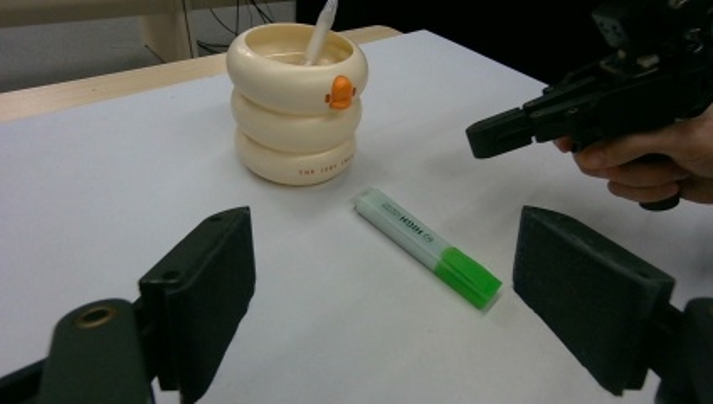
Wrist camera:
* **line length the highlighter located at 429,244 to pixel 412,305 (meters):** 0.044
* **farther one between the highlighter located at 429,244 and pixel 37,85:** pixel 37,85
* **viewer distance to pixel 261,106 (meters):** 0.252
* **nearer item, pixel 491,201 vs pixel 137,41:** pixel 491,201
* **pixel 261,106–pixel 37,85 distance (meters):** 1.889
